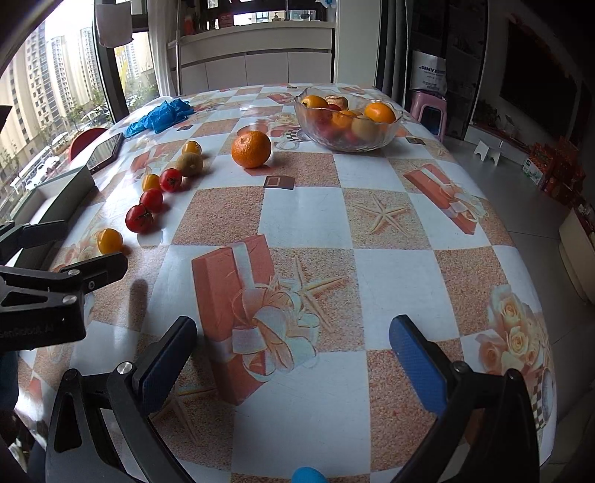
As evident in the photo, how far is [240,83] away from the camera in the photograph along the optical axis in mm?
1242

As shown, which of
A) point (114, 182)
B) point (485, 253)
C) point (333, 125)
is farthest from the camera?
point (114, 182)

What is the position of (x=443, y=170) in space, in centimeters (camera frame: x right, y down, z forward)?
(17.1, -9.4, 20.5)

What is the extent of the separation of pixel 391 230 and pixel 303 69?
1571 millimetres

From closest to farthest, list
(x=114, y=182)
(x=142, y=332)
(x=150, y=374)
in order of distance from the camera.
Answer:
1. (x=150, y=374)
2. (x=142, y=332)
3. (x=114, y=182)

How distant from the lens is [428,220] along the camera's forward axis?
162 mm

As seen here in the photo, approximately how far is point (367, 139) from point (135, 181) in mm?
259

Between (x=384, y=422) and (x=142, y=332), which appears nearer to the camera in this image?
(x=384, y=422)

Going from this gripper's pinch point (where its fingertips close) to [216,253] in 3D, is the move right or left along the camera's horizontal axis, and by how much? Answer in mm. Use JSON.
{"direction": "left", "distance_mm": 50}

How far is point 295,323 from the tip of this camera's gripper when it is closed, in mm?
13

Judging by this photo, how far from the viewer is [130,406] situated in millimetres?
44

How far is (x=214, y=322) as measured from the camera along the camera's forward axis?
0.116 metres

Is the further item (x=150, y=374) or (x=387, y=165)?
(x=387, y=165)

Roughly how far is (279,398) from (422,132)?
37.1cm

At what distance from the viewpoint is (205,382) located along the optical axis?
95 millimetres

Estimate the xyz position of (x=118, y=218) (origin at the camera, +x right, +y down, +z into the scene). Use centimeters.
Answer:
(-16.7, -3.4, 17.3)

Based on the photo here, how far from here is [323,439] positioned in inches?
3.08

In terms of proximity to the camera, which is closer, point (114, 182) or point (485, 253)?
point (485, 253)

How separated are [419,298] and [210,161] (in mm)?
231

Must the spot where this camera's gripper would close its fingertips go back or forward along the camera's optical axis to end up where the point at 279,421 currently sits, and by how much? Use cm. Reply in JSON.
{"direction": "back", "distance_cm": 4.5}

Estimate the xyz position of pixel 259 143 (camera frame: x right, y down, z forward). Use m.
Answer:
(-0.029, -0.099, 0.186)

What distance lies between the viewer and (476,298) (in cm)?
11.6

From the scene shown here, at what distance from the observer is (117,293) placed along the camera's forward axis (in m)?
0.124

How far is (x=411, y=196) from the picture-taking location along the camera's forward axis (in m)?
0.181

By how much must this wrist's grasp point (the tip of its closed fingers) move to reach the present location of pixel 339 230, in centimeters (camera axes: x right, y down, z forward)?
(3.2, -5.3, 2.6)

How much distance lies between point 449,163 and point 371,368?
0.831ft

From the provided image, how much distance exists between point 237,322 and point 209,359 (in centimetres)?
2.6
